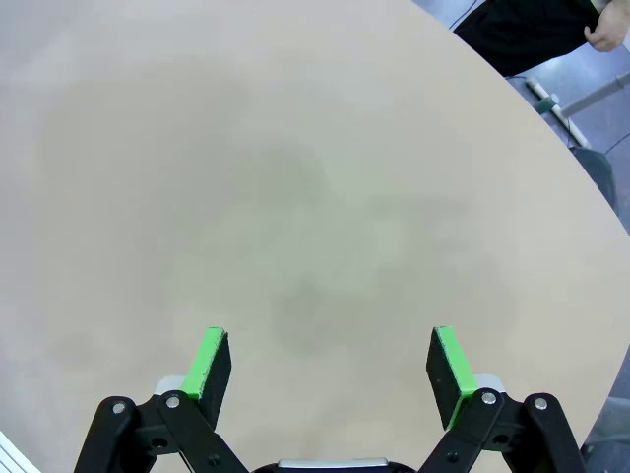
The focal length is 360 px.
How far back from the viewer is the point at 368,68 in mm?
295

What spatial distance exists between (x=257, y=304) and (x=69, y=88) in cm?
25.9

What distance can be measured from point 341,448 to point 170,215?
22.4 cm

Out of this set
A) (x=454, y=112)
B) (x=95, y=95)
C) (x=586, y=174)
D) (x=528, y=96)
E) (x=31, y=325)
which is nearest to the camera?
(x=31, y=325)

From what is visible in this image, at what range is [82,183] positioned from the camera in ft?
0.789

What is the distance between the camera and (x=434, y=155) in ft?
0.968

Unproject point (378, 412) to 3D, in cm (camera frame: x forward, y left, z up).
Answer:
(25.9, -4.9, -13.5)

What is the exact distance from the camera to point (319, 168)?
275 millimetres

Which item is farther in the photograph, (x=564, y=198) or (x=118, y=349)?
(x=564, y=198)

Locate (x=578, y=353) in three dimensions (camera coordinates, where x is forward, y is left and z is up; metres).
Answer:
(0.302, -0.286, -0.121)

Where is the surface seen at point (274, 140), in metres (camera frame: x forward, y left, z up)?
(0.271, 0.034, 0.080)

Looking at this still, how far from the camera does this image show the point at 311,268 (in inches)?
10.41

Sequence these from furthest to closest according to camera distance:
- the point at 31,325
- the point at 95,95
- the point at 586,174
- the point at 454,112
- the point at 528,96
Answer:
the point at 528,96 → the point at 586,174 → the point at 454,112 → the point at 95,95 → the point at 31,325

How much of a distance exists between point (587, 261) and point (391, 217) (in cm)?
24.9

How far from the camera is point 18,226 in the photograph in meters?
0.226

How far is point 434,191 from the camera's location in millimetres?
290

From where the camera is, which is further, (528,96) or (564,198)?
(528,96)

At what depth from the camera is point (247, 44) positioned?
278 mm

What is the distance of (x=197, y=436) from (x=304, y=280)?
18.5 centimetres

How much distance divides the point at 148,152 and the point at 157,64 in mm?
85

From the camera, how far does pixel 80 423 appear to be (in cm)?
21.7

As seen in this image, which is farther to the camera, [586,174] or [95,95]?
[586,174]

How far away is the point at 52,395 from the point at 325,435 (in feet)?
0.746
